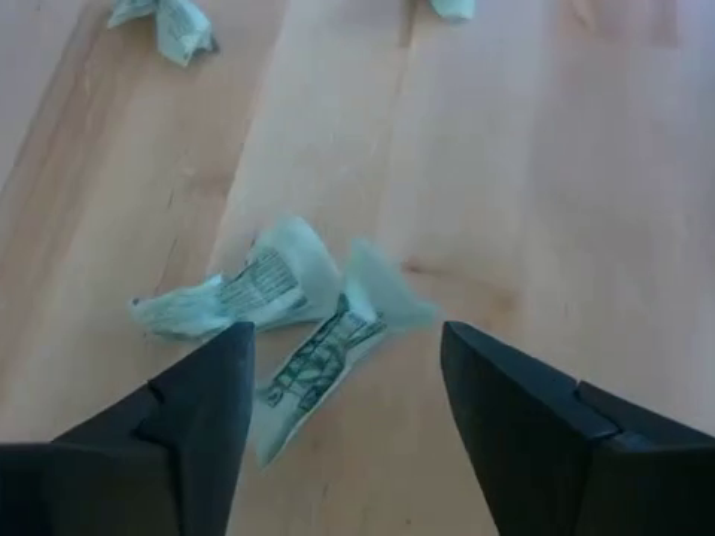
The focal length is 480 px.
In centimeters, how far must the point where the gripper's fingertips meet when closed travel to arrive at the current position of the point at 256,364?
3.3

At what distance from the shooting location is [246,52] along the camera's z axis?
0.541ft

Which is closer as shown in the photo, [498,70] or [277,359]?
[277,359]

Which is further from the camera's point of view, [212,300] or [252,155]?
[252,155]

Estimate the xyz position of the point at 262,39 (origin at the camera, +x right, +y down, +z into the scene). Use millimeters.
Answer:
(-33, -80, 167)

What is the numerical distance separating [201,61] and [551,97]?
11.7cm

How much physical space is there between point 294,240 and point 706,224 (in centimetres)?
11.6

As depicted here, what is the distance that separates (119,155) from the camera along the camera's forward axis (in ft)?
0.493

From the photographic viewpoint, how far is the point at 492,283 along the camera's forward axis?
13.8 centimetres

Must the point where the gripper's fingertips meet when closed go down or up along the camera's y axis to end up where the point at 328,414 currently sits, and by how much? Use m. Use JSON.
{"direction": "down", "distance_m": 0.020}

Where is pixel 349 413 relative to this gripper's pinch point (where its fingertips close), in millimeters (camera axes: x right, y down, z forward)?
(-3, 19, 15)

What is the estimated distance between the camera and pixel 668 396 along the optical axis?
12.8 centimetres

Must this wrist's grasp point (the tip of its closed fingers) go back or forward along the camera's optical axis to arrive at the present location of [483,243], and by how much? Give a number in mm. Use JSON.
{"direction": "forward", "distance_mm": 32}

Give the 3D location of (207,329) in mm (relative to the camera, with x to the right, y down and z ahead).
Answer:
(-39, 16, 125)

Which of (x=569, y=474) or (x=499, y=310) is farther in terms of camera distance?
(x=499, y=310)

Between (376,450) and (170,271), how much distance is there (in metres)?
0.075

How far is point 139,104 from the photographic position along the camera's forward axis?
0.157m

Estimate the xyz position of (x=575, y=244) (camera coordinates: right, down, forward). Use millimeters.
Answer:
(61, -7, 142)

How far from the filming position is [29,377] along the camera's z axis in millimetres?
126

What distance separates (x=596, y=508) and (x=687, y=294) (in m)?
0.096

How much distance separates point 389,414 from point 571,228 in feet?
0.242

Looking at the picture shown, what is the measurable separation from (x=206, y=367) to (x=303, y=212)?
0.075 m

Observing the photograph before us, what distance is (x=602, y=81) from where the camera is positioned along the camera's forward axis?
161 mm

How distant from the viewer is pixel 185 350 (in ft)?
0.425

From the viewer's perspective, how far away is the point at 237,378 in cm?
8.3

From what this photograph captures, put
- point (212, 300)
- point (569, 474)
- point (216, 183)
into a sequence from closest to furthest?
1. point (569, 474)
2. point (212, 300)
3. point (216, 183)

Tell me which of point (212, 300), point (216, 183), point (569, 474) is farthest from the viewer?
point (216, 183)
